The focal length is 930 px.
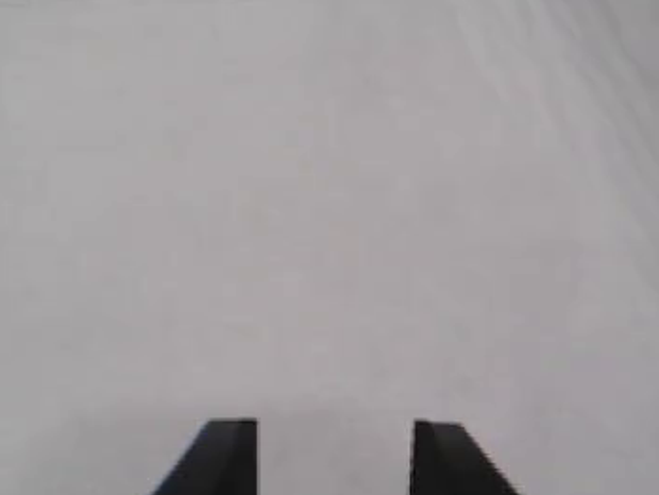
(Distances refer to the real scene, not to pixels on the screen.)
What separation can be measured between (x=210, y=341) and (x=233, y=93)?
0.232 ft

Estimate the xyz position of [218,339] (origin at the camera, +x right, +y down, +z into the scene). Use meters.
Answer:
(-0.028, 0.023, 0.233)

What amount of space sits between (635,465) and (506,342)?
0.049 m

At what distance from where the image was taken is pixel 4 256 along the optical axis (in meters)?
0.232

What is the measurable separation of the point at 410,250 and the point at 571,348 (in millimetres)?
56

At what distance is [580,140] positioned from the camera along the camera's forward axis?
28.7 centimetres

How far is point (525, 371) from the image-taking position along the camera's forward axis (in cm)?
25.9

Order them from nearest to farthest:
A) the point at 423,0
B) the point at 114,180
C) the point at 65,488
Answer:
the point at 65,488
the point at 114,180
the point at 423,0

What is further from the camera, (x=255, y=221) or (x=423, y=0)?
(x=423, y=0)

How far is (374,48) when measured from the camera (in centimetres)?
27.3

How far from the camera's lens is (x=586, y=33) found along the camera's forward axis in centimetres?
28.8

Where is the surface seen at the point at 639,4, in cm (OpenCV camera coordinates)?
(10.0, -7.8, 30.2)

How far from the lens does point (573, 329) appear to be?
0.871 ft

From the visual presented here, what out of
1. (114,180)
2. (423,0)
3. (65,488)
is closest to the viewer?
(65,488)

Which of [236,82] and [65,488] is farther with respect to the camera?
[236,82]

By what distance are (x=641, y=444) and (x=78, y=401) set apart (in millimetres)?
153

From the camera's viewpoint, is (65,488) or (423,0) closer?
(65,488)

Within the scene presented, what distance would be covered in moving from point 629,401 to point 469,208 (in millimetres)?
72

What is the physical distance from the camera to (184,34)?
262mm

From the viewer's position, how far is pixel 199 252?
0.786 ft

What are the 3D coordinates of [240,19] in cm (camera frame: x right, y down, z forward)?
(-2.5, -6.5, 26.7)

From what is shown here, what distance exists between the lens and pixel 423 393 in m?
0.238

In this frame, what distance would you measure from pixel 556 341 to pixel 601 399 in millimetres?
20
